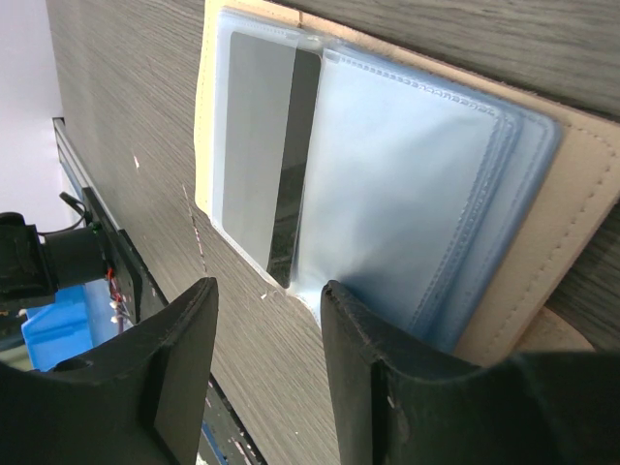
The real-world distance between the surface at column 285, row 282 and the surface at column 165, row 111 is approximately 15.1cm.
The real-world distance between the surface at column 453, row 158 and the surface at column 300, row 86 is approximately 5.6cm.
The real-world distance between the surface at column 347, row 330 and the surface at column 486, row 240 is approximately 3.8cm.
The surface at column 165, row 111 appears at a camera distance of 25.3cm.
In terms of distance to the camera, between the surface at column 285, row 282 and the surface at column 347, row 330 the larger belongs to the surface at column 285, row 282.
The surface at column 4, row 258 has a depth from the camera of 37.4cm.
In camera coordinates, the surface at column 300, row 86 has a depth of 13.1cm.
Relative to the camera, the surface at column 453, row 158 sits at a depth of 9.9cm.
